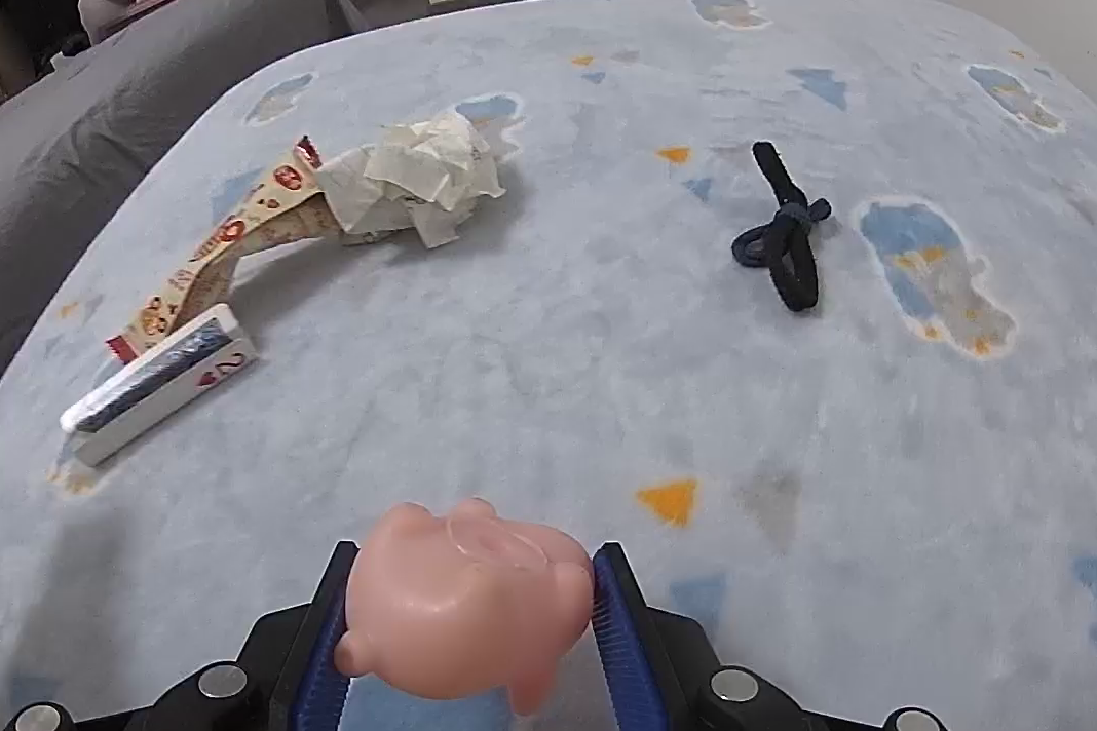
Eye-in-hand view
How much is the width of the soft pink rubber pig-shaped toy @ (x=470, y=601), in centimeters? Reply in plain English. Edge to edge, the soft pink rubber pig-shaped toy @ (x=470, y=601) spans 4.0 centimeters.
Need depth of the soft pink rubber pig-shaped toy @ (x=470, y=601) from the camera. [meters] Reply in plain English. The depth of the soft pink rubber pig-shaped toy @ (x=470, y=601) is 0.093 meters.
